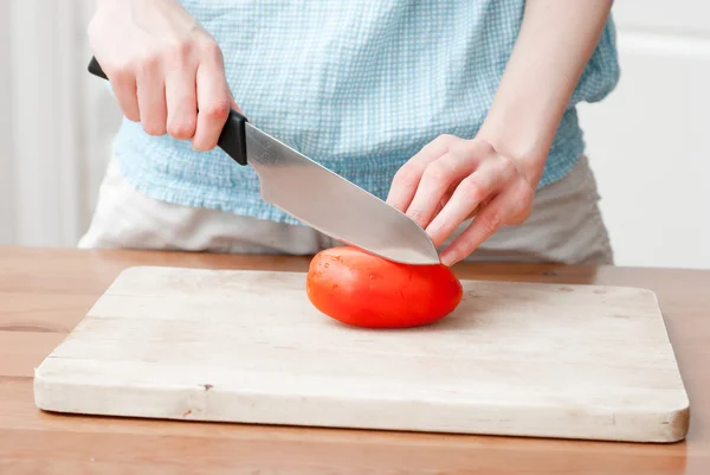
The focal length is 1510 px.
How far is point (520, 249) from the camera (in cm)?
111.0
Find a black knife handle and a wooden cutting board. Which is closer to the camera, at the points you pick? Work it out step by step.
Black knife handle: at (227, 133), depth ≈ 95.1 cm
Wooden cutting board: at (370, 371), depth ≈ 85.3 cm
Comparison: 85.3 < 95.1
Answer: wooden cutting board
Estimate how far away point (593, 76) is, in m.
1.09
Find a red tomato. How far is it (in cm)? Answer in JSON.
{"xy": [380, 289], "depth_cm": 90.8}
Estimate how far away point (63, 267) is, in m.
1.07
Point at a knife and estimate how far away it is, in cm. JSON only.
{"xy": [321, 194], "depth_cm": 95.0}
